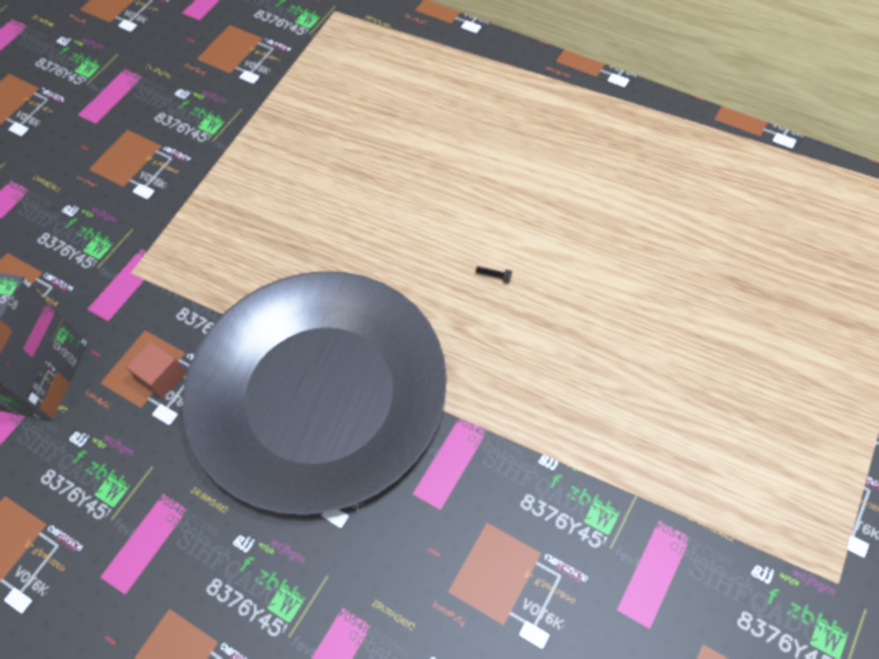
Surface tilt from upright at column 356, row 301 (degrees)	63 deg
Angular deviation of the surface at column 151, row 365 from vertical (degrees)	90 deg
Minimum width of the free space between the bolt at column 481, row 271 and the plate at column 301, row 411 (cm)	7.3 cm
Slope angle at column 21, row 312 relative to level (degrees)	90 deg
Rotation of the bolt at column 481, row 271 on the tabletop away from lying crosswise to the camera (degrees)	17 deg
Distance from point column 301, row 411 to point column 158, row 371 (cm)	13.0 cm
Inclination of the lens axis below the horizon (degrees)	61 deg
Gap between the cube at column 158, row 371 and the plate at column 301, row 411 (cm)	1.2 cm
